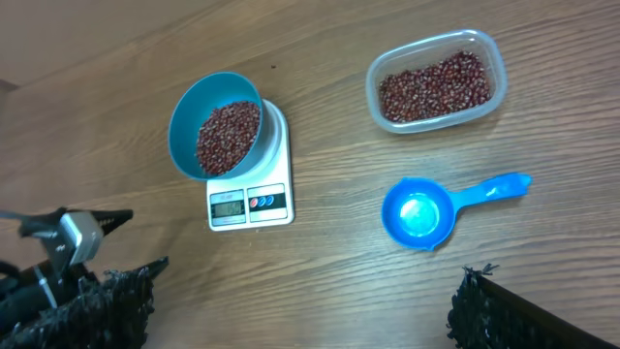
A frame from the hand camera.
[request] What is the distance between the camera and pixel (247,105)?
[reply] Maybe 0.513m.
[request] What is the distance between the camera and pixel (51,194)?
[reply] Maybe 0.727m.
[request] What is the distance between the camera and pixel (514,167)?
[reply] Maybe 0.400m.
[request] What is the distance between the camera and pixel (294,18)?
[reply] Maybe 0.579m.
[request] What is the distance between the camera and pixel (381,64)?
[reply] Maybe 0.424m.
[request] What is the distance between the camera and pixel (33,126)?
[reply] Maybe 0.818m.
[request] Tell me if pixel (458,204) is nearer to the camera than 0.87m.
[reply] Yes.
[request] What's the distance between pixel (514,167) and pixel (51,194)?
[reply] ~0.925m
